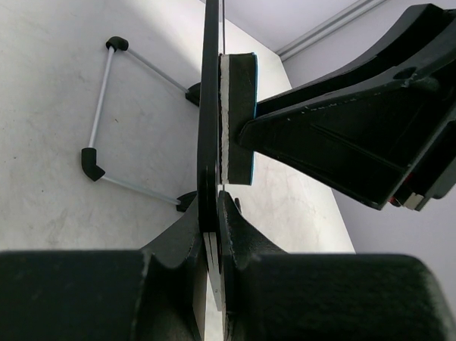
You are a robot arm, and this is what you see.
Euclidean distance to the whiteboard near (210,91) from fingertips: 64mm
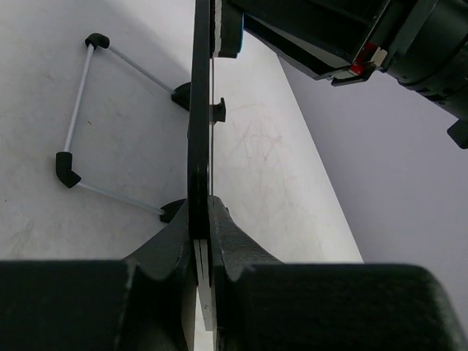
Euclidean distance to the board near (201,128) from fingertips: 59mm
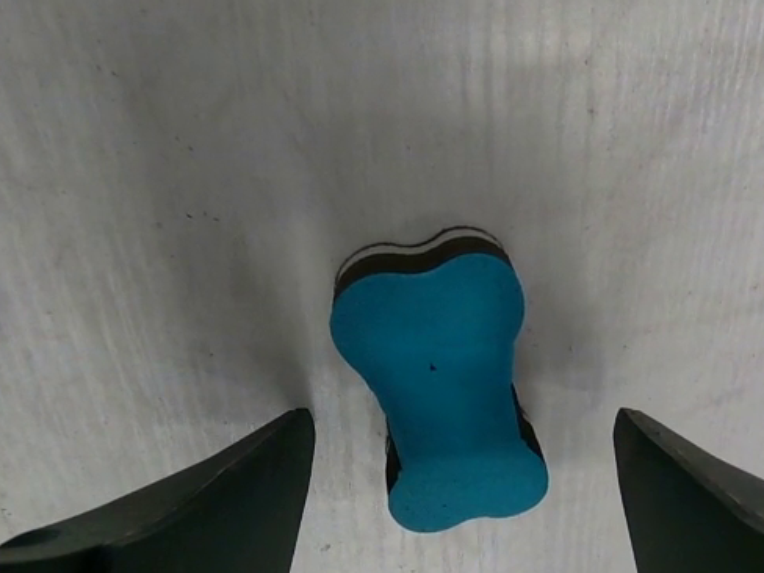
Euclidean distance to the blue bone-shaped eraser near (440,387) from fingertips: 21mm
